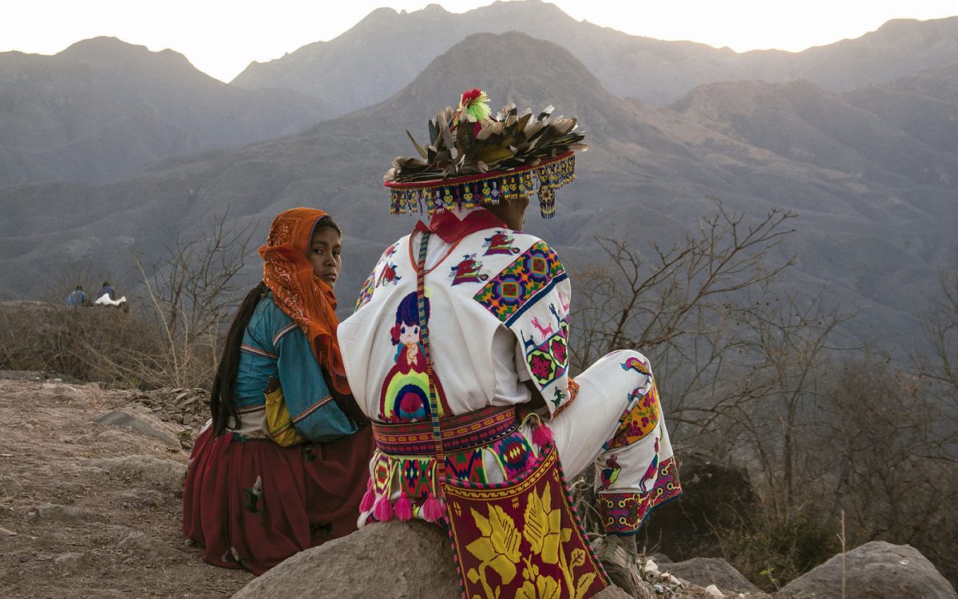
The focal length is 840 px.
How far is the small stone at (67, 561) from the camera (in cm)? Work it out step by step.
Endpoints: (53, 560), (81, 561)
True size ≈ 9.4 cm
Apparent size = √((81 - 53)² + (561 - 560)²) = 28 px
Depth = focal length · true size / apparent size = 840 · 9.4 / 28 = 282.0 cm
